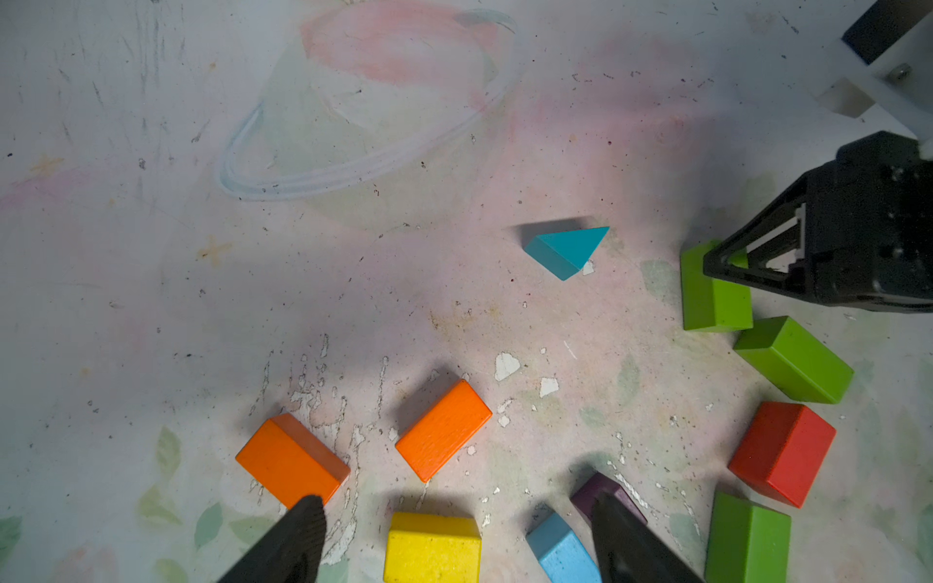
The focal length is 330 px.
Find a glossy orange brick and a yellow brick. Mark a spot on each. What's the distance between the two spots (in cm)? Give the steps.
Glossy orange brick: at (286, 458), depth ≈ 19.8 cm
Yellow brick: at (435, 545), depth ≈ 19.8 cm
Gap in the image plane ≈ 10.3 cm
Depth gap = 19.8 − 19.8 = 0.0 cm
Straight-line distance = √(gap in the image plane² + depth gap²) = √(10.3² + 0.0²) = 10.3 cm
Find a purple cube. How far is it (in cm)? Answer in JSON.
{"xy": [600, 482], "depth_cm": 22.4}
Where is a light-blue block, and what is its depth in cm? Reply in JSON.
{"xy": [561, 251], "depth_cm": 22.8}
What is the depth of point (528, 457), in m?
0.236
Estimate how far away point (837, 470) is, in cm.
25.5
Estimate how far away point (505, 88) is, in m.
0.275
